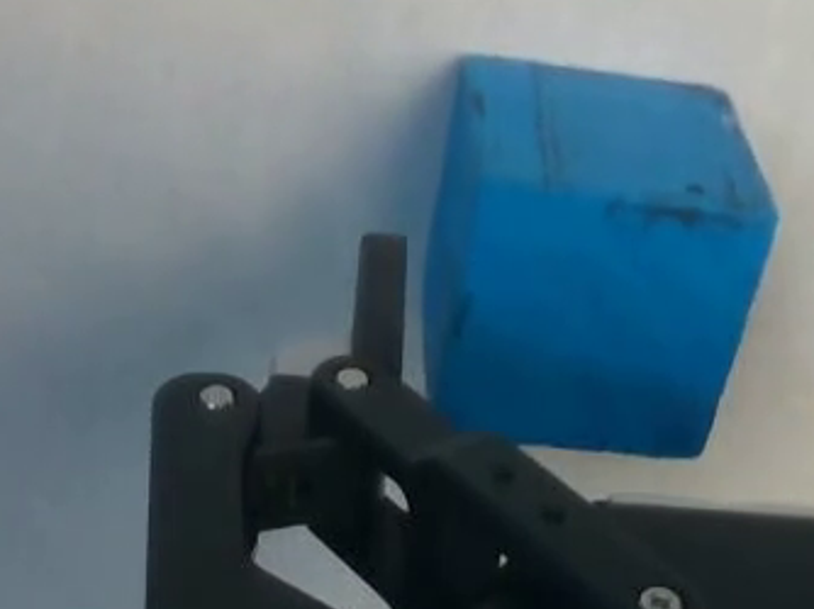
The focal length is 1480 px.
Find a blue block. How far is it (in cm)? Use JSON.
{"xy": [603, 220], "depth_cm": 23.1}
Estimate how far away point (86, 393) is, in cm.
30.7
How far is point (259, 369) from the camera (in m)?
0.305
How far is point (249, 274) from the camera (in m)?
0.292
